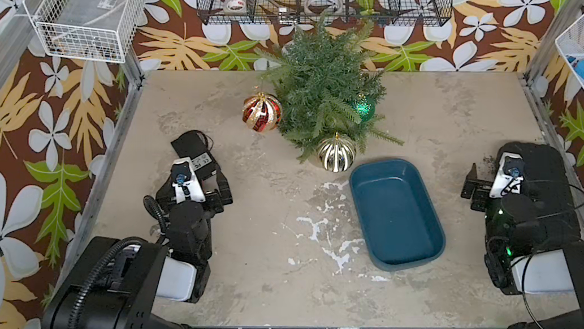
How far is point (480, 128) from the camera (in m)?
1.114
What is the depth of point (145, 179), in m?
1.006
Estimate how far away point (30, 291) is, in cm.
80.5
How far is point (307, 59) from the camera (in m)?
0.809
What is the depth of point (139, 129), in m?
1.131
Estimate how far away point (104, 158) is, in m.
1.108
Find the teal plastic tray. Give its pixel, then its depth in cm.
(398, 219), 94.7 cm
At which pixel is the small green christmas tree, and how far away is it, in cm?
(328, 90), 83.1 cm
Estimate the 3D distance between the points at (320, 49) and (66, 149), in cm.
61.6
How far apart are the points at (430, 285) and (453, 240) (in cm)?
11.4
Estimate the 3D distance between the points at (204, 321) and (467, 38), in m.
0.976
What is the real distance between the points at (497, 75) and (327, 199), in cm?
67.7
